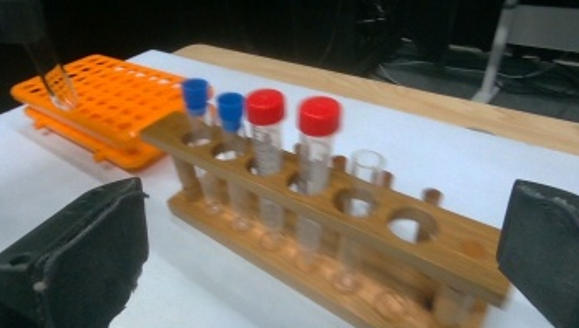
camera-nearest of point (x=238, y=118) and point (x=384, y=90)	point (x=238, y=118)
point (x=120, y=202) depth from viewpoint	7.3 centimetres
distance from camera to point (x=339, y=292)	22.1 centimetres
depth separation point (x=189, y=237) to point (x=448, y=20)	121.8 centimetres
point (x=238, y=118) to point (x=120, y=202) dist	13.8 centimetres
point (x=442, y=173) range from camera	32.1 centimetres
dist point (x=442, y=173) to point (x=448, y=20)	142.6 centimetres
